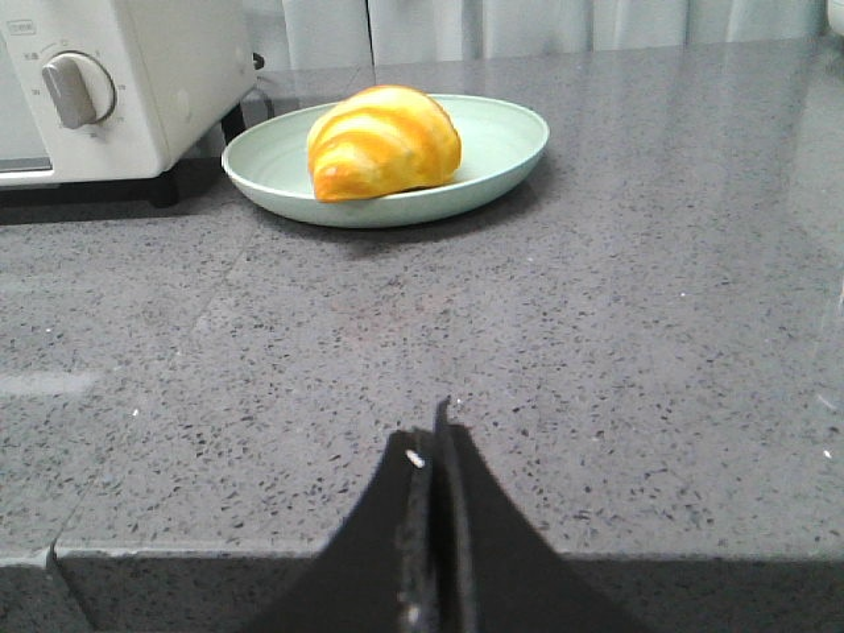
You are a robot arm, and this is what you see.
lateral gap from the gripper to the plate @ [503, 147] (cm; positive means right)	+5
the plate @ [503, 147] offset from the fingertips along pointing direction (cm)	33
